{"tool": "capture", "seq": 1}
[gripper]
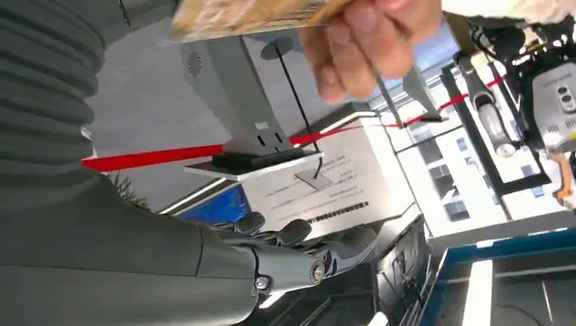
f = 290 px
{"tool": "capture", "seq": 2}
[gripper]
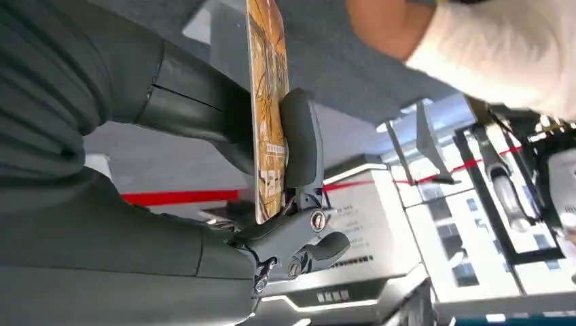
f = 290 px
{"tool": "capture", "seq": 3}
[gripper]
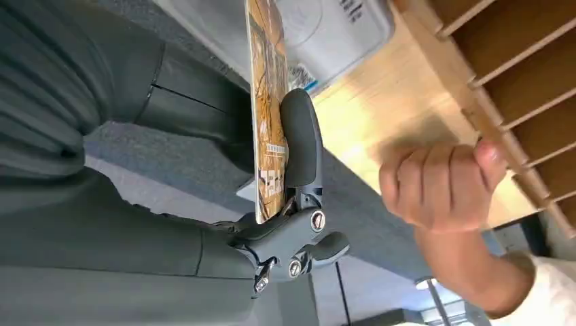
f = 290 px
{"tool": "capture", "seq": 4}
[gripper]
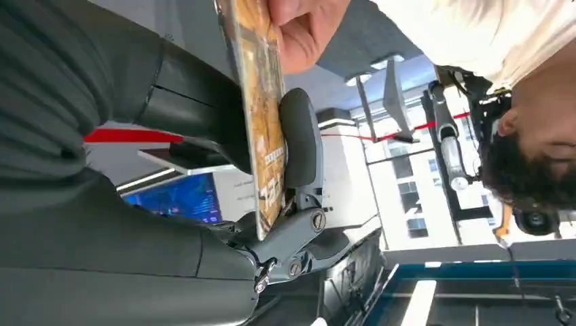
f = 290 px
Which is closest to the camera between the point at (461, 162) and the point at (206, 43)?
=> point at (206, 43)
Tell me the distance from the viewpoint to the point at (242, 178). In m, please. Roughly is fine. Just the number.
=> 5.8
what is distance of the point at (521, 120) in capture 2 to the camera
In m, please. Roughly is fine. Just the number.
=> 1.5
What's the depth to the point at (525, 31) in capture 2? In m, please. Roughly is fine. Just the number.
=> 0.5
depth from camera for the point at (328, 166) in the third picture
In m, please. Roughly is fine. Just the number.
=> 1.6
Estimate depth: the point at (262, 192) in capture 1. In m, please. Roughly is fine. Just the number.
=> 6.0
